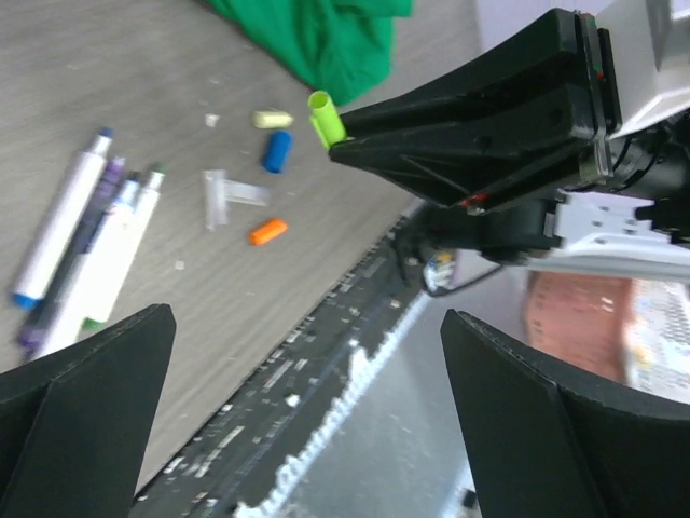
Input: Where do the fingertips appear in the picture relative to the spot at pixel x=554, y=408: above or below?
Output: Above.
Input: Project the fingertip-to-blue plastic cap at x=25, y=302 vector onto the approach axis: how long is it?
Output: 5.8 centimetres.
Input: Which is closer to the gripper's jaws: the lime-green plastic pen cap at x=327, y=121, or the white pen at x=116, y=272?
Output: The lime-green plastic pen cap.
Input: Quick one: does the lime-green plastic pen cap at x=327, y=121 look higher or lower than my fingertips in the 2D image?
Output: Higher.
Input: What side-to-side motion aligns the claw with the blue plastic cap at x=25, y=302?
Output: Left 14.9 centimetres.
